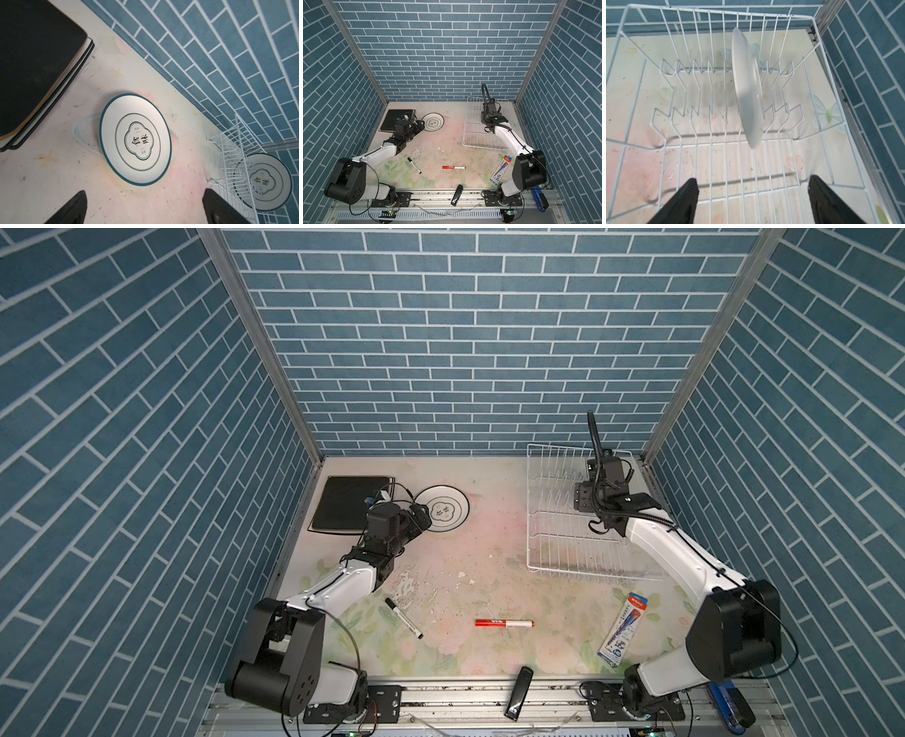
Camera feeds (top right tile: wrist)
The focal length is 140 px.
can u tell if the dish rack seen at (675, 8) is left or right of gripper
left
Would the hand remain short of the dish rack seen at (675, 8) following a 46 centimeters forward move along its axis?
no
